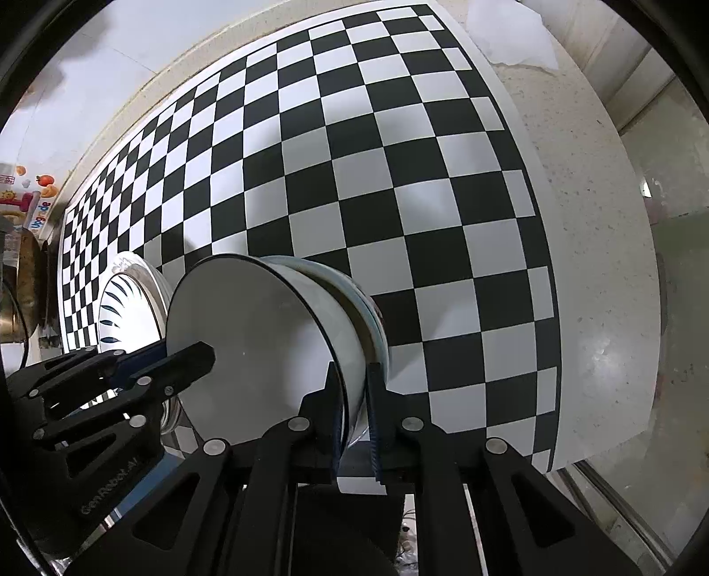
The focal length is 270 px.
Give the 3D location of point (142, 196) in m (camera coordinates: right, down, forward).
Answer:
(-0.285, -0.141, 0.269)

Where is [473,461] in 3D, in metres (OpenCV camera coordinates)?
(0.034, 0.045, 0.061)

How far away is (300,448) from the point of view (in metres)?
0.068

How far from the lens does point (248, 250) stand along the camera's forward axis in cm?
22.3

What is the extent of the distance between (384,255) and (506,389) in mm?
140

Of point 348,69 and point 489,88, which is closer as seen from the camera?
point 489,88

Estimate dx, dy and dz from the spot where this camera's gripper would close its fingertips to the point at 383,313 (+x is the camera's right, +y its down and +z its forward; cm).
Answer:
(2.2, -2.7, 6.8)

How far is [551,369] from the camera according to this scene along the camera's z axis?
0.167 m

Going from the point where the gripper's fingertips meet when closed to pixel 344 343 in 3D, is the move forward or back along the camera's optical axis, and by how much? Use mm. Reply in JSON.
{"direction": "back", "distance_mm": 23}

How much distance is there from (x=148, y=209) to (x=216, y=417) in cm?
28.7

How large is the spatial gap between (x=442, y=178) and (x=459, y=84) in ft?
0.343

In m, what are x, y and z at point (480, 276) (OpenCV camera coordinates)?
(0.092, -0.017, 0.180)

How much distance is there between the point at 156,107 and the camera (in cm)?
27.2

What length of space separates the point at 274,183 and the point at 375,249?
0.108 meters

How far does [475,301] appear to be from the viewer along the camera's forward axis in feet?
0.597

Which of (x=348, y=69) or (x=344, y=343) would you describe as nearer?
(x=344, y=343)

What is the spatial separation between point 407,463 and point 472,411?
0.151 meters

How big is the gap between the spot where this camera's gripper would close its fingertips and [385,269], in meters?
0.093

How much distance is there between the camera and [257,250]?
22.1cm

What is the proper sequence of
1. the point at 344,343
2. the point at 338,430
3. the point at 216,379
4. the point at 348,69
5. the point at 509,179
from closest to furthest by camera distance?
1. the point at 338,430
2. the point at 344,343
3. the point at 216,379
4. the point at 509,179
5. the point at 348,69

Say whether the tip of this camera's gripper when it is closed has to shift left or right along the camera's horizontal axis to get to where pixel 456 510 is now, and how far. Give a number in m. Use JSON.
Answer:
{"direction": "right", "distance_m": 0.020}

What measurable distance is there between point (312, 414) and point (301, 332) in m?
0.085

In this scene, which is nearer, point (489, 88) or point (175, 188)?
point (489, 88)

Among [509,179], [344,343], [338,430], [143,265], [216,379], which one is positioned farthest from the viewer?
[143,265]

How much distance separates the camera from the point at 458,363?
186mm

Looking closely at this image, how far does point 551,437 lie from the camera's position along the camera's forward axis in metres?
0.168

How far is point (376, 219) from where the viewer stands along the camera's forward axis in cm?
19.6
